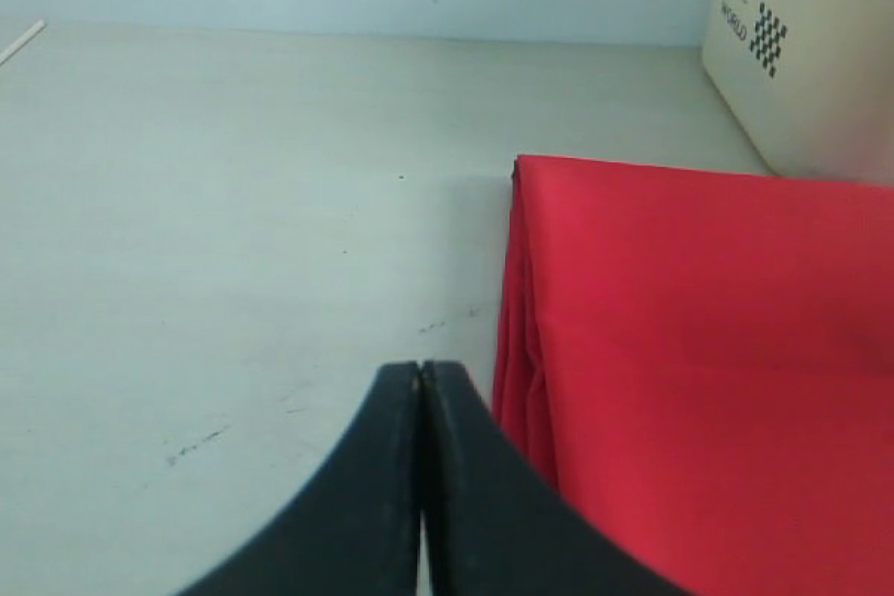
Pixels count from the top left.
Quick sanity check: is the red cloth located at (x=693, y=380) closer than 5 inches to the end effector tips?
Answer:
no
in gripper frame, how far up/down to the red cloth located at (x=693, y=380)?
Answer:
down 4.2 inches
